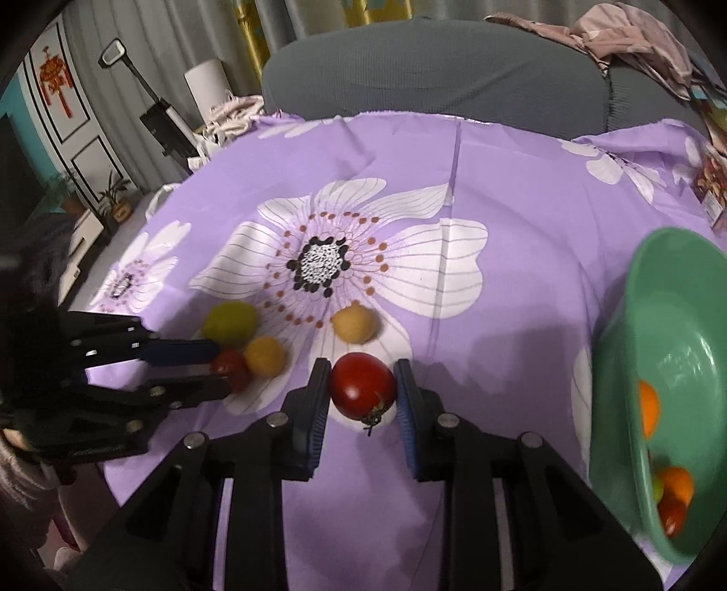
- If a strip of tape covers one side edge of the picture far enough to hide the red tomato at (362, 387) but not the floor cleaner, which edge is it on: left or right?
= right
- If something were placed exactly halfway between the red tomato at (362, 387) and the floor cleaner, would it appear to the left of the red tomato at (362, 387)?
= yes
